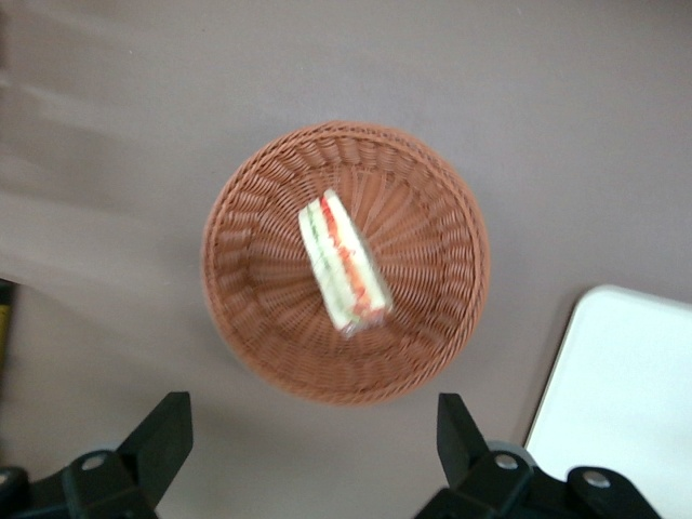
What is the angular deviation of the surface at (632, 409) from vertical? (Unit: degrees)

approximately 90 deg

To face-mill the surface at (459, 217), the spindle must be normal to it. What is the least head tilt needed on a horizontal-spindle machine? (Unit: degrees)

approximately 26 deg

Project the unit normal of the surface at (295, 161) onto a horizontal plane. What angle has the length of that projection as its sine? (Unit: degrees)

approximately 62 deg

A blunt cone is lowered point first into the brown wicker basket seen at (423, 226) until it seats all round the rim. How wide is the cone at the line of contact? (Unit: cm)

approximately 27.5 cm

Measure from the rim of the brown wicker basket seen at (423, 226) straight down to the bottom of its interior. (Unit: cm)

approximately 4.6 cm

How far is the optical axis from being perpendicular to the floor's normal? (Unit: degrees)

approximately 82 deg

